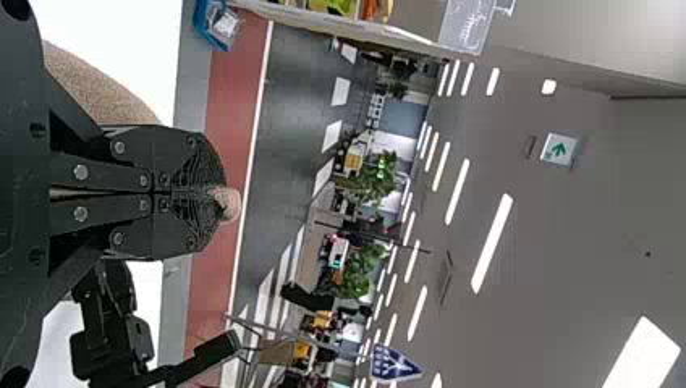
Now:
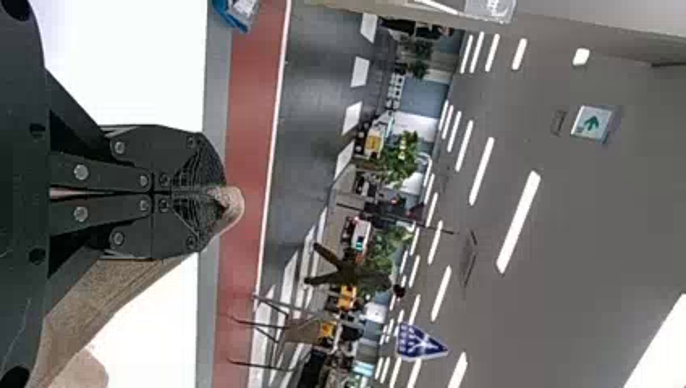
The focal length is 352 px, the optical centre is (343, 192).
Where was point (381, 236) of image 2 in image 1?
[358, 254]
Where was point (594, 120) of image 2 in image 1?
[561, 147]
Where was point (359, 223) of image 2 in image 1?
[337, 241]
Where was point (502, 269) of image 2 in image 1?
[476, 289]
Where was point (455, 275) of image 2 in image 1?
[431, 295]
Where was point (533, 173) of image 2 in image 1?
[505, 195]
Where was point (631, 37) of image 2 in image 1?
[592, 73]
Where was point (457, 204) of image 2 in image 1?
[433, 223]
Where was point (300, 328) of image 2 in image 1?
[274, 350]
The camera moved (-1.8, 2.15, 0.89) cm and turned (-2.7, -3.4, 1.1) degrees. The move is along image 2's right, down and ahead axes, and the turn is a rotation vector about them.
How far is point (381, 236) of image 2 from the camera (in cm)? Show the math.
Match in image 1: (358, 254)
Lens distortion: small
With the camera's turn undone = (358, 254) rotated by (2.7, 3.4, -1.1) degrees = (380, 237)
Disparity in x = 380 − 381 = -1 px, too small to triangulate
Depth ≈ 1324.7 cm
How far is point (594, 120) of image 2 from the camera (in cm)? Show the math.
Match in image 1: (561, 147)
Lens distortion: small
With the camera's turn undone = (561, 147) rotated by (2.7, 3.4, -1.1) degrees = (592, 123)
Disparity in y = 123 − 120 = 3 px, too small to triangulate
Depth ≈ 268.2 cm
